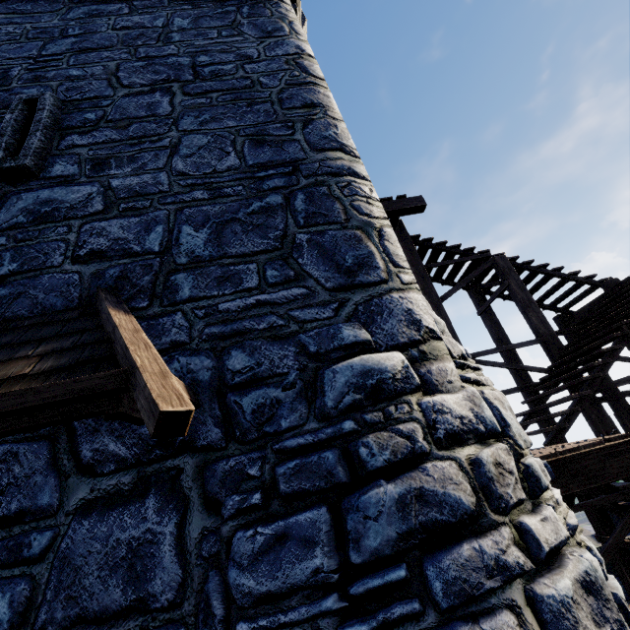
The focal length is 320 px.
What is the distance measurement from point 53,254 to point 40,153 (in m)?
1.58

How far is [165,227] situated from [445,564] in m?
3.45

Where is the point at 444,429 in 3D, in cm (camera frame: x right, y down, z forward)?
(87, 77, 212)

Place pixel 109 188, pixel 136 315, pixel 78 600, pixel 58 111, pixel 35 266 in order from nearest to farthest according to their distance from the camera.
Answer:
pixel 78 600
pixel 136 315
pixel 35 266
pixel 109 188
pixel 58 111

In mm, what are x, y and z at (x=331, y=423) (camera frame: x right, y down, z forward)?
(113, 755, 2188)

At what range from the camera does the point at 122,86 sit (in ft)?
14.5

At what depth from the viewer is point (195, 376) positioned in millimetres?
2434

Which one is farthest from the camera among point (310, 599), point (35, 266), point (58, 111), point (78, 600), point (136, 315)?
point (58, 111)

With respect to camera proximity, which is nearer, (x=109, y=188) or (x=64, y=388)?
(x=64, y=388)

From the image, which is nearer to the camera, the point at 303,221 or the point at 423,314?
the point at 423,314

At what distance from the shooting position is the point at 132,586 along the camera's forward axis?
184cm

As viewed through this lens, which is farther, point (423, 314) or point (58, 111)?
point (58, 111)

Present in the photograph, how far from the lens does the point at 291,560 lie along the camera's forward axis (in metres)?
1.76

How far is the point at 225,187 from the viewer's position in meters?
3.44

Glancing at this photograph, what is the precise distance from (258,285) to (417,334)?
144cm

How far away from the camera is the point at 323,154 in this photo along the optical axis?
3.70m

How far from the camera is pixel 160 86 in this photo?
442 centimetres

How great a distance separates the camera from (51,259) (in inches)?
117

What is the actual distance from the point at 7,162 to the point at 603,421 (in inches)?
415

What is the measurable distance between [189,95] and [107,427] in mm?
4315

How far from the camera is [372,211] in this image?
3332 mm

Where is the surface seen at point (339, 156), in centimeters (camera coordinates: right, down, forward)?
(28, -186, 369)

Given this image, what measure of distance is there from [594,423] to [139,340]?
859cm
